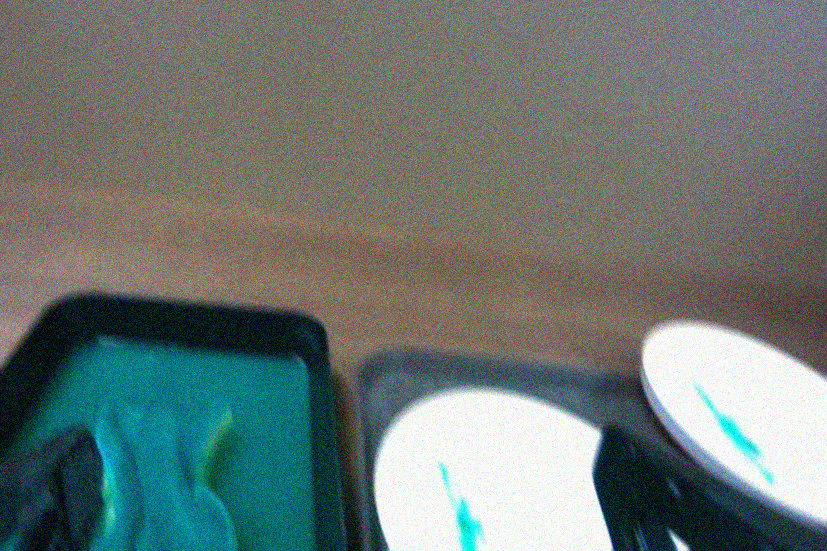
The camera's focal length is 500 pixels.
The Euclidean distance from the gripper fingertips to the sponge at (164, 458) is 7.3 inches.
